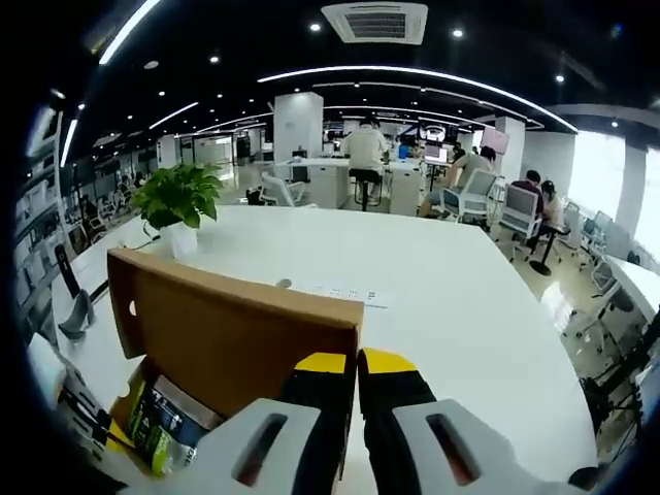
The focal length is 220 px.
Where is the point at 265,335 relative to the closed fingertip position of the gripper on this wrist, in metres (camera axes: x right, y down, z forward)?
(-0.058, -0.008, -0.017)

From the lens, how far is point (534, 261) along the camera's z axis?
7.375ft

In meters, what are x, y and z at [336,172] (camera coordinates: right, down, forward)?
(-0.162, -1.147, 2.984)

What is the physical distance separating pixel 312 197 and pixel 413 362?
3146 mm

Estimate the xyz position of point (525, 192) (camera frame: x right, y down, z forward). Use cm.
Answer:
(212.6, -72.0, 188.4)

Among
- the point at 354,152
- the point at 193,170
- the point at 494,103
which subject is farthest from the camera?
the point at 494,103

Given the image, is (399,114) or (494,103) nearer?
(494,103)

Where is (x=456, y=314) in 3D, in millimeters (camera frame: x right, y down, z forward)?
(239, 136, 424)

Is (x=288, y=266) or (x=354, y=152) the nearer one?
(x=288, y=266)

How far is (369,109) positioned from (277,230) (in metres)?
6.020

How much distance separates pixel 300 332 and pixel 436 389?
293mm

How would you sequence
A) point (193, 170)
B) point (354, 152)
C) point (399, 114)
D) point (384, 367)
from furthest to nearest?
point (399, 114), point (354, 152), point (193, 170), point (384, 367)

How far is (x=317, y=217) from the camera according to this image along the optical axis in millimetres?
924

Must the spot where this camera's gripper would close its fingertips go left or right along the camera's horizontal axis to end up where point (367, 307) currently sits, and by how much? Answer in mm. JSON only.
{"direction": "right", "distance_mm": 30}

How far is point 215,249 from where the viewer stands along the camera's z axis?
2.150ft

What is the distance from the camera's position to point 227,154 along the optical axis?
5071 mm

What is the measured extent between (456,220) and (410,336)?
216.7 centimetres

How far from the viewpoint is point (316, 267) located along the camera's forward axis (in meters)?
0.579

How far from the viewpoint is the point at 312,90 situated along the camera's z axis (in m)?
4.382

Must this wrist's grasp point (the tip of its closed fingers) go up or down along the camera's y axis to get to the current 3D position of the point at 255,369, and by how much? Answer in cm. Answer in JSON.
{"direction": "down", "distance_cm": 2.1}

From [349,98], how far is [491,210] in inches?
192.06

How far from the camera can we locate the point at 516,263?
2.252 meters

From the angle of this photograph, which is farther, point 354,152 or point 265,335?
point 354,152

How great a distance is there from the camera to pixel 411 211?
3.073m

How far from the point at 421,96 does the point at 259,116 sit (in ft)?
14.665

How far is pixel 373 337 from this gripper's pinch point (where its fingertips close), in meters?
0.270

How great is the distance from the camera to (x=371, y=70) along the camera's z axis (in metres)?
3.259
